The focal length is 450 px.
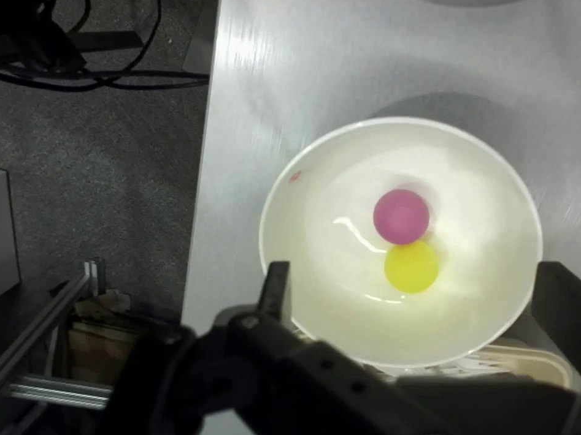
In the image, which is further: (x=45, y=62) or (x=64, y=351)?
(x=64, y=351)

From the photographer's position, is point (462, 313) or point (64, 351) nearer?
point (462, 313)

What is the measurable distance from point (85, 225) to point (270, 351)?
146.1 centimetres

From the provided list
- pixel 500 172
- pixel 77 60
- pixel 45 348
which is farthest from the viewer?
pixel 45 348

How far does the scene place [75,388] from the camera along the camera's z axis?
106.9 centimetres

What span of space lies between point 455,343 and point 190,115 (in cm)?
103.0

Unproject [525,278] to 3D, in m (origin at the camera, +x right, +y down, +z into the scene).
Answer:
(0.145, 0.038, 0.269)

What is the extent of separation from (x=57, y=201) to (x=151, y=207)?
29.9 centimetres

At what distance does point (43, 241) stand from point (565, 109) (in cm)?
154.1

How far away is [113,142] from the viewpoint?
128.2cm

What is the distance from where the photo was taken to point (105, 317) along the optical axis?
1488mm

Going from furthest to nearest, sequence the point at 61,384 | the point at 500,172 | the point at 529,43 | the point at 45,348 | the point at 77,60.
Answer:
1. the point at 45,348
2. the point at 61,384
3. the point at 77,60
4. the point at 529,43
5. the point at 500,172

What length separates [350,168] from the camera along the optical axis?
0.318m

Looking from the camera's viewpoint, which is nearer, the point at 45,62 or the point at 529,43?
the point at 529,43

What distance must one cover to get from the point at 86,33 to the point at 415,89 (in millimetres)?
311

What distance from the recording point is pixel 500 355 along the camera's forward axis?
34.4 cm

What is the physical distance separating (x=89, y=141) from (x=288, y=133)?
3.652 ft

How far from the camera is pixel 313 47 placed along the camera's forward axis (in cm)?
31.6

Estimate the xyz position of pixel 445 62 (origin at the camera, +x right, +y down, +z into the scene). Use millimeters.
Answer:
(105, -105, 298)

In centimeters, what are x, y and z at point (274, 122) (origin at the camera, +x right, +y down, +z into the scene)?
(-1.2, -7.3, 34.5)

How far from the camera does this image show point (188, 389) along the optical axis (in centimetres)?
10.5

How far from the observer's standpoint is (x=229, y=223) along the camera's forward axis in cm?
39.1

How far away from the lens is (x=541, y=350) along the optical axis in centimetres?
32.6
